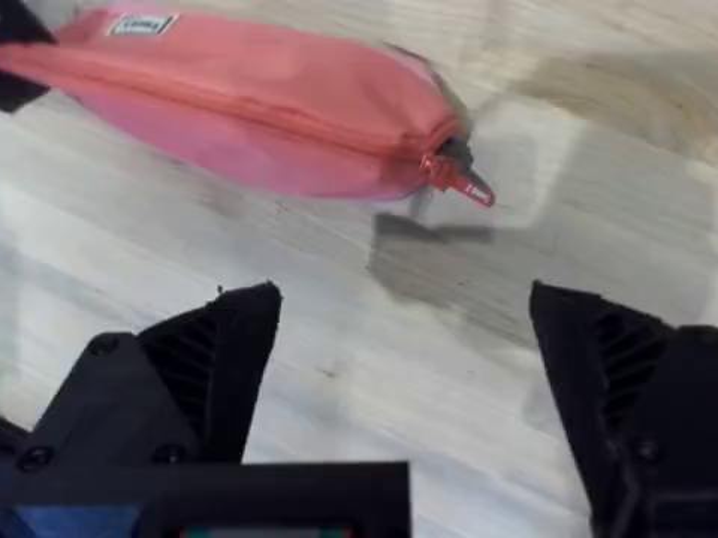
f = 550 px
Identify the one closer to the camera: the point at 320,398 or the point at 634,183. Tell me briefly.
The point at 634,183 is closer.
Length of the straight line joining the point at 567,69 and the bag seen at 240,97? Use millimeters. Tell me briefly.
171 millimetres or so.
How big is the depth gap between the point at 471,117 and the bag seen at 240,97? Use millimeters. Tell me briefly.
I'd say 56 millimetres.
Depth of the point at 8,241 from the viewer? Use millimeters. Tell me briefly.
Approximately 427 millimetres.
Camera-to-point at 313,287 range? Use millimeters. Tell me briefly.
The camera is 361 millimetres from the point at 313,287.
